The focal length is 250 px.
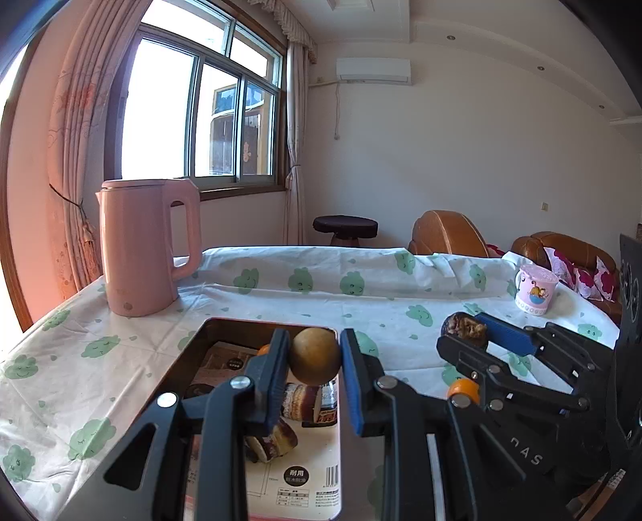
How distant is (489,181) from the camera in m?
1.961

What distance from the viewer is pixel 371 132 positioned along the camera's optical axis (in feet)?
7.163

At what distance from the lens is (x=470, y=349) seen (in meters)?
0.118

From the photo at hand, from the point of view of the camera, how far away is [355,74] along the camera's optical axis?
1.891m

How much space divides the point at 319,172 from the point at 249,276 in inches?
91.12

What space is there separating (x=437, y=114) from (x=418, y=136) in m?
0.361

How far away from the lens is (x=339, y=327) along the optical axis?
0.331 m

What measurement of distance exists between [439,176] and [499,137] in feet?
3.040

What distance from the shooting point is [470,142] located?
1.891 m

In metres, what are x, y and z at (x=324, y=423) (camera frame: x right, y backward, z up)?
(0.009, -0.185, -0.130)

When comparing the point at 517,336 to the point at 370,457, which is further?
the point at 370,457

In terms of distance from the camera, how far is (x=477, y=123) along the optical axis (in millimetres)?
1781

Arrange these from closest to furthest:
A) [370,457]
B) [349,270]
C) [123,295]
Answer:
[370,457] → [123,295] → [349,270]

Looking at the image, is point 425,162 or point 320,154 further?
point 320,154

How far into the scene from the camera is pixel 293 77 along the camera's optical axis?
1.768 metres

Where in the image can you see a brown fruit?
[315,357]

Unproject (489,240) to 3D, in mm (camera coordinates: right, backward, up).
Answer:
(1914, -2159, 367)

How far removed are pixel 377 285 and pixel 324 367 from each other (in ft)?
1.147
